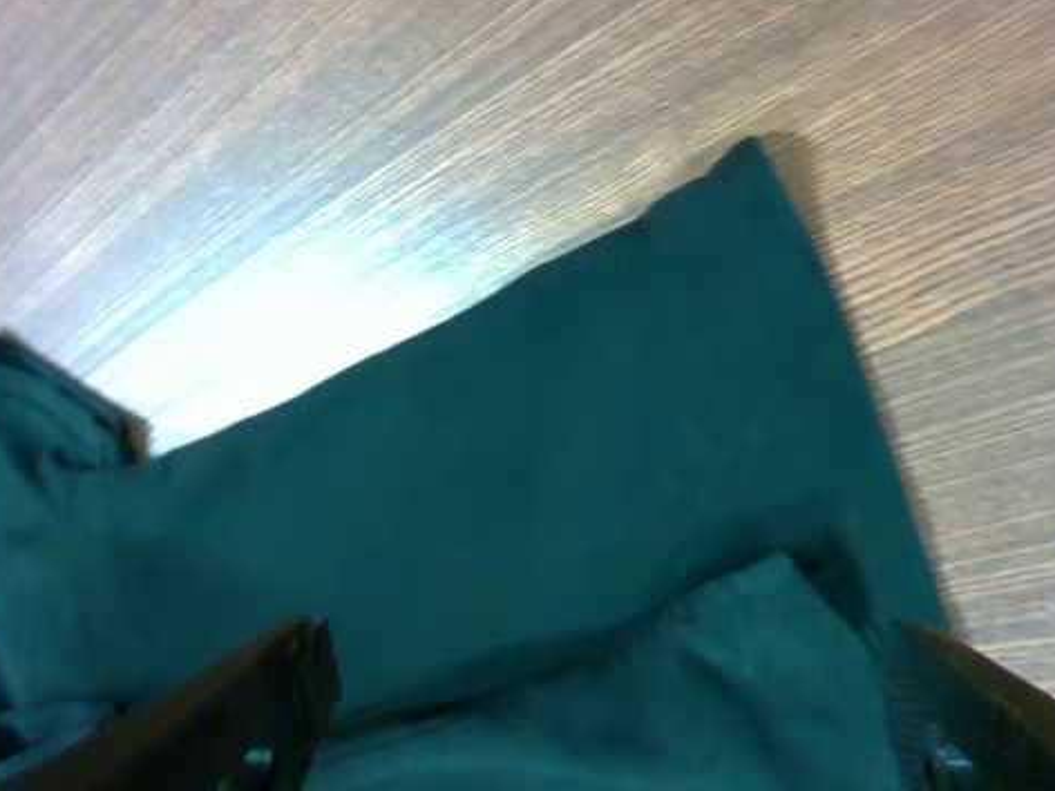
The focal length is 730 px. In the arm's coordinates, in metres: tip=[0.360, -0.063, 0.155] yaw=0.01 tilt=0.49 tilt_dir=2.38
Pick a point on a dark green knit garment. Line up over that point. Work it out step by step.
Dark green knit garment: pixel (577, 459)
Going straight down, the gripper lands at: (781, 447)
Gap right in the image ≈ -0.077 m
Gap up in the image ≈ -0.011 m
Image right, in the arm's axes = (cos(yaw), sin(yaw)) = (cos(0.01), sin(0.01)) = (1.000, 0.010)
Image up, in the arm's axes = (-sin(yaw), cos(yaw)) = (-0.010, 1.000)
Move = gap right × image right + gap up × image up = -0.077 × (1.000, 0.010) + (-0.011) × (-0.010, 1.000) = (-0.077, -0.012) m
New position = tip + move = (0.360, -0.063) + (-0.077, -0.012) = (0.283, -0.075) m
Distance to move = √((-0.077)² + (-0.012)²) = 0.078 m
Lined up to begin with (within 0.02 m)? 0.078 ≥ 0.02, so no
